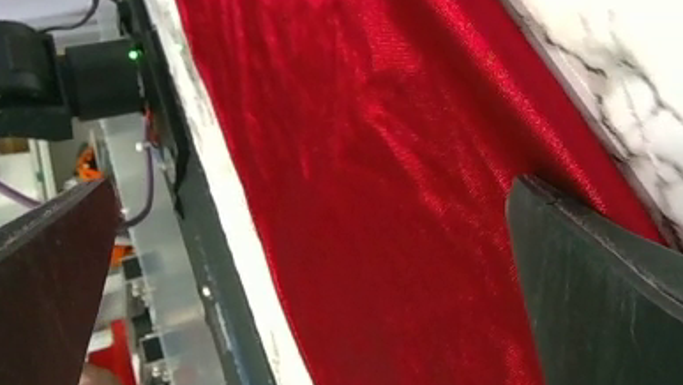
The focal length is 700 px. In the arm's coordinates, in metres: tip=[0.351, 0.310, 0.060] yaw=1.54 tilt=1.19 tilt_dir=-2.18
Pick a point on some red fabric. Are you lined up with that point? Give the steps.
Red fabric: pixel (382, 96)
Going straight down, the gripper lands at: (471, 156)
Error right in the picture ≈ -0.045 m
Error up in the picture ≈ 0.003 m
Picture right, in the arm's axes = (cos(yaw), sin(yaw)) = (cos(1.54), sin(1.54)) = (0.031, 1.000)
Picture up, in the arm's axes = (-sin(yaw), cos(yaw)) = (-1.000, 0.031)
Move = error right · picture right + error up · picture up = -0.045 · (0.031, 1.000) + 0.003 · (-1.000, 0.031) = (-0.004, -0.045) m
Target = tip + move = (0.351, 0.310) + (-0.004, -0.045) = (0.347, 0.265) m
Length of the move = √((-0.004)² + (-0.045)²) = 0.045 m
Lined up (within 0.02 m)? 0.045 ≥ 0.02, so no
